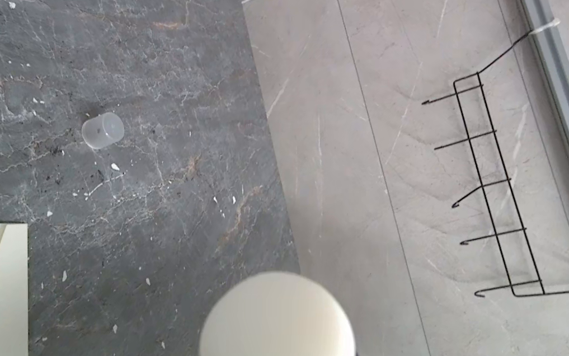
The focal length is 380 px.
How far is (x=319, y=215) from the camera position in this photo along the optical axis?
0.741 metres

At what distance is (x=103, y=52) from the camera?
367 millimetres

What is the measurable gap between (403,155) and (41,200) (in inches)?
22.26

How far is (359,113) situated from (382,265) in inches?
10.43

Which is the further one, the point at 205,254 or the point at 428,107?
the point at 428,107

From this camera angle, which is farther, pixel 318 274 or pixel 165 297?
pixel 318 274

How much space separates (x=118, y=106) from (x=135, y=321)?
191 mm

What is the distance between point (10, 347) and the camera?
0.792 feet

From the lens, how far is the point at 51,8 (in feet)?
1.052

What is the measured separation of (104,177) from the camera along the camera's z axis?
1.104 ft

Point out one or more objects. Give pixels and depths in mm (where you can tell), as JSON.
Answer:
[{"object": "small translucent cap", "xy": [102, 130], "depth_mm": 319}, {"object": "white printed tube", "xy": [277, 344]}]

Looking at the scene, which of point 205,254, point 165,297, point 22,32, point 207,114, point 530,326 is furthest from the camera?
point 530,326

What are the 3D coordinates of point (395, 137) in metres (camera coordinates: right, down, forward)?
(0.202, -0.071, 0.684)

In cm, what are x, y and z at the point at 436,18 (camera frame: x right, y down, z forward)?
(26.9, -26.5, 65.1)

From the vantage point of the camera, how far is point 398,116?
0.681 meters

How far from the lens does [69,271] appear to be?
28.9cm

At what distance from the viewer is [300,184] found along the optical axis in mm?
754

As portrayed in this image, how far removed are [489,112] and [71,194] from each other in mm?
617
